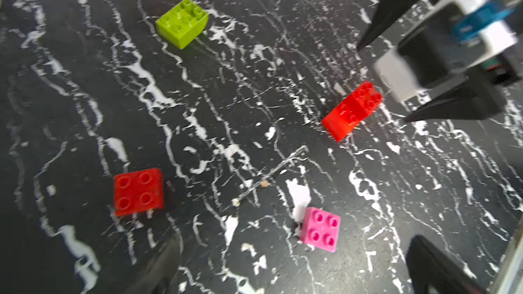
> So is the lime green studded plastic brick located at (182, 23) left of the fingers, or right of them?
Left.
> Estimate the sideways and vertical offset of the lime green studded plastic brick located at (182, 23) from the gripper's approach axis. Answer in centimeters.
Left 12.6 centimeters / up 5.6 centimeters.
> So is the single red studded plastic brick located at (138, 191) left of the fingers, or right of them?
Left.
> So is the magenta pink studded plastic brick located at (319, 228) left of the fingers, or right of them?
Right.
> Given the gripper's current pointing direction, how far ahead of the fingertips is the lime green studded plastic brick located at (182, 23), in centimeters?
21.9 centimeters.
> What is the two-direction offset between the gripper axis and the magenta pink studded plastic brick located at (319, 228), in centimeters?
Right 2.4 centimeters / down 10.8 centimeters.
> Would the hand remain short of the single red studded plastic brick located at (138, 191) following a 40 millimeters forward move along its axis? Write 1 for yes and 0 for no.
1
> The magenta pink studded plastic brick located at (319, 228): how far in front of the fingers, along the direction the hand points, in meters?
0.097 meters.
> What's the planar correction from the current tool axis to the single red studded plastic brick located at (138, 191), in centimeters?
Left 13.3 centimeters / down 5.6 centimeters.
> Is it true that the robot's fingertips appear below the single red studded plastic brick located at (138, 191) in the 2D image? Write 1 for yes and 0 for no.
1.
